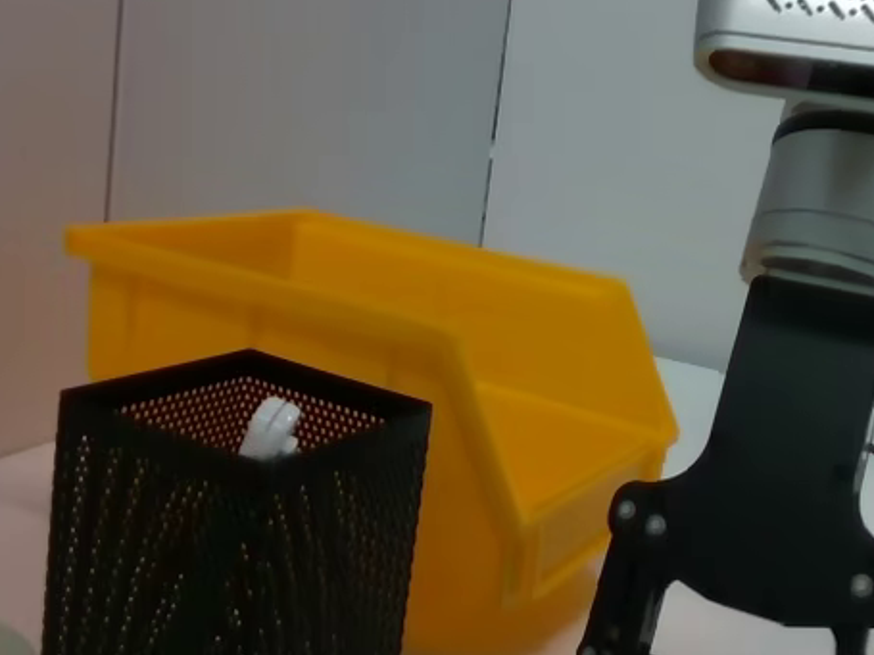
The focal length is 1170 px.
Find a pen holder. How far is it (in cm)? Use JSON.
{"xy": [218, 579], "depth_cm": 28.9}
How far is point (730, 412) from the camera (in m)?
0.311
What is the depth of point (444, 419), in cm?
39.8
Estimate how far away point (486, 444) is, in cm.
39.0
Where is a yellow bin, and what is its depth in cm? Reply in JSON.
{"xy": [529, 354], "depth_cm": 53.0}
